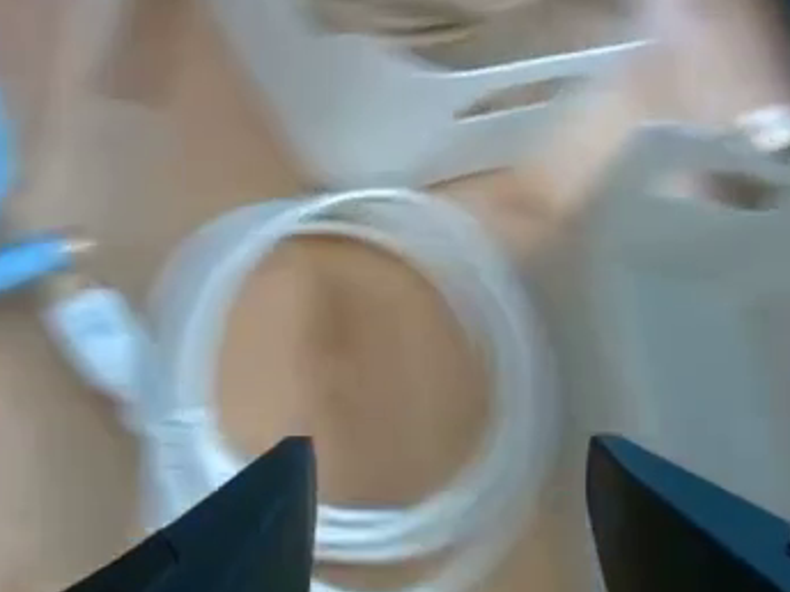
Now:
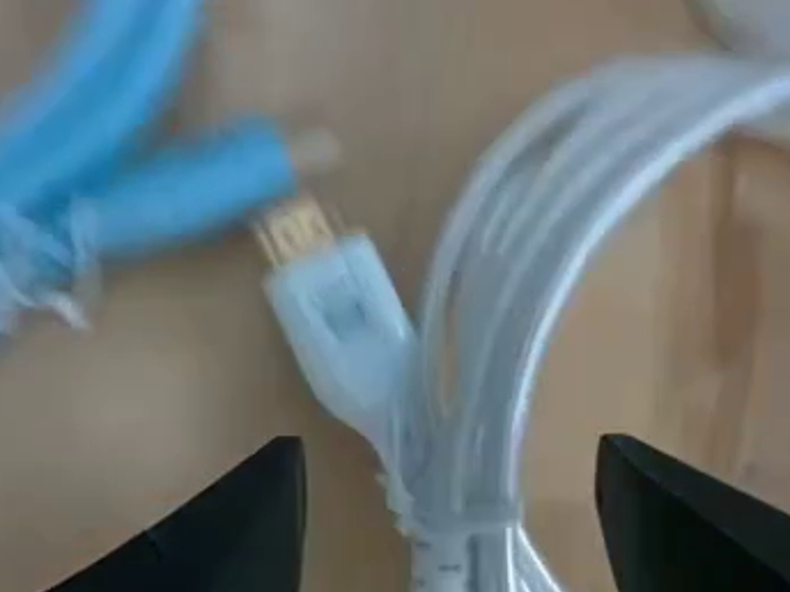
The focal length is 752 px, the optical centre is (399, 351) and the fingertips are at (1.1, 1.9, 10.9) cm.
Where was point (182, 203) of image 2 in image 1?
[3, 272]
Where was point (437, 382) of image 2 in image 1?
[155, 356]
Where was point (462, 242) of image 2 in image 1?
[166, 283]
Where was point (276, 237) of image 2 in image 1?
[56, 289]
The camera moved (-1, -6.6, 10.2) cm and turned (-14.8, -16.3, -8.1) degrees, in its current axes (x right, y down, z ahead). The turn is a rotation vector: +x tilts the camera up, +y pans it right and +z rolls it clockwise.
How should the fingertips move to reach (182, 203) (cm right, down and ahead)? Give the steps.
Same point in image 1: (3, 272)
Lens distortion: small
Corrected for the turn = (3, 272) rotated by (14.8, 16.3, 8.1) degrees = (257, 43)
Parallax in y = 43 − 203 = -160 px
Pixels from centre = 43 − 351 = -308 px
Depth = (focal length × move down − pixels from centre × move ahead) / parallax = (752 × (-6.6) − (-308) × 10.2) / (-160) = (-4963.2 − (-3141.6)) / (-160) = -1821.6 / (-160) = 11.4 cm
Right of the camera = (x − centre x) × depth / focal length = (182 − 399) × 11.4 / 752 = -3.3 cm
Down from the camera = (y − centre y) × depth / focal length = (203 − 351) × 11.4 / 752 = -2.2 cm
Offset = (right, down, depth) − fingertips = (-3.3, -2.2, 11.4) − (1.1, 1.9, 10.9) = (-4.4, -4.1, 0.5) cm
Would closing now pinch that exact spot? no
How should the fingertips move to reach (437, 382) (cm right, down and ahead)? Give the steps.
Same point in image 1: (155, 356)
Lens distortion: small
Corrected for the turn = (155, 356) rotated by (14.8, 16.3, 8.1) degrees = (388, 142)
Parallax in y = 142 − 382 = -240 px
Pixels from centre = 142 − 351 = -209 px
Depth = (focal length × move down − pixels from centre × move ahead) / parallax = (752 × (-6.6) − (-209) × 10.2) / (-240) = (-4963.2 − (-2131.8)) / (-240) = -2831.4 / (-240) = 11.8 cm
Right of the camera = (x − centre x) × depth / focal length = (437 − 399) × 11.8 / 752 = 0.6 cm
Down from the camera = (y − centre y) × depth / focal length = (382 − 351) × 11.8 / 752 = 0.5 cm
Offset = (right, down, depth) − fingertips = (0.6, 0.5, 11.8) − (1.1, 1.9, 10.9) = (-0.5, -1.4, 0.9) cm
Would closing now pinch that exact spot? maybe
